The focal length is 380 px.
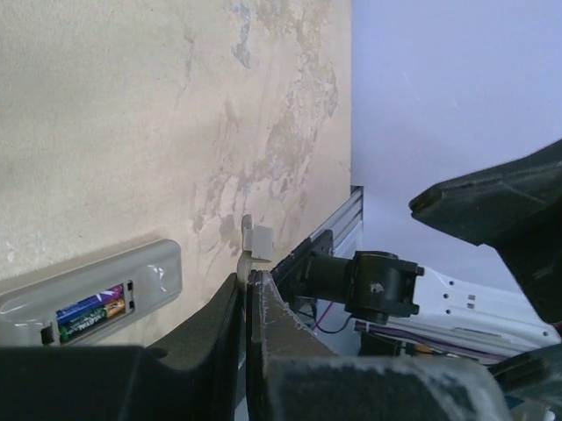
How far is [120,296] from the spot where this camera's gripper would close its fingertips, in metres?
0.130

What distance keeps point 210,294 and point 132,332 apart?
0.095 meters

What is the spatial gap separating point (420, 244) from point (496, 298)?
1.012 feet

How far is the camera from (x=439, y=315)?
0.452m

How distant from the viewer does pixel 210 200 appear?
34.3 cm

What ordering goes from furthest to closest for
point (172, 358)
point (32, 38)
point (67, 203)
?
point (67, 203), point (32, 38), point (172, 358)

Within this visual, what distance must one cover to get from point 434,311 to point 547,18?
0.466 metres

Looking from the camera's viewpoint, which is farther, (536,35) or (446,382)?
(536,35)

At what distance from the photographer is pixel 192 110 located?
30.9cm

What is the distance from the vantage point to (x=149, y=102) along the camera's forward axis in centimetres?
26.7

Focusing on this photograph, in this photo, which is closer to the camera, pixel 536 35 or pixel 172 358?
pixel 172 358

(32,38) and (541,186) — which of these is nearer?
(541,186)

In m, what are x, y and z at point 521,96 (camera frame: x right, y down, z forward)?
(0.381, -0.181, 0.605)

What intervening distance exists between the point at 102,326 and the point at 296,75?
369 mm

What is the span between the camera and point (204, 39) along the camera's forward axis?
1.026 ft

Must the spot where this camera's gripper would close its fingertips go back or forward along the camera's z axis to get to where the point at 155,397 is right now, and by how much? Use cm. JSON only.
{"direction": "back", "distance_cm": 10.8}

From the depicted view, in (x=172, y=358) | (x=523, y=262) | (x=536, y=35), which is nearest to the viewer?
(x=172, y=358)

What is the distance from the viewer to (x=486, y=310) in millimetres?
449

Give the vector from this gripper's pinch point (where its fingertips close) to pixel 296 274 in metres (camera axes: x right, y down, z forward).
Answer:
(0.032, 0.060, 0.362)

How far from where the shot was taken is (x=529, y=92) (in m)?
0.598

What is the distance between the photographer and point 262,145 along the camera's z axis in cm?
41.9

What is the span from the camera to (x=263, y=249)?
0.396 feet

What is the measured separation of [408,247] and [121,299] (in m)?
0.647

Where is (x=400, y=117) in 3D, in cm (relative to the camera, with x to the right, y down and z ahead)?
(22.0, -17.0, 69.9)

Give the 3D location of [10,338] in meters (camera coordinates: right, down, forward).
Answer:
(-0.132, 0.063, 0.178)

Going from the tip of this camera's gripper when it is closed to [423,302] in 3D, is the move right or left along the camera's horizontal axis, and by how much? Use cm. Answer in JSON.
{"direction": "right", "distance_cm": 18.3}
